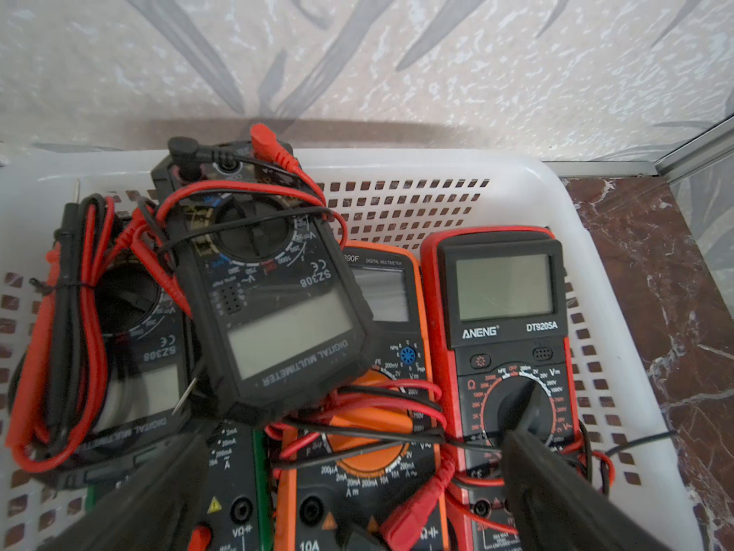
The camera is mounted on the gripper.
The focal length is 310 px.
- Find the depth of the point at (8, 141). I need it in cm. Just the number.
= 23.2
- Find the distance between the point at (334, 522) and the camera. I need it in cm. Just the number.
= 12.9
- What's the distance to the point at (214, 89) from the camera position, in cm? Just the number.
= 23.4
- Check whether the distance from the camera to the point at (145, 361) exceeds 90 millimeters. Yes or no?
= Yes
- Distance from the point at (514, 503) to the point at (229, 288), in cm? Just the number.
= 11.5
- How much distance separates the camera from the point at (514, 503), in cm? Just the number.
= 9.2
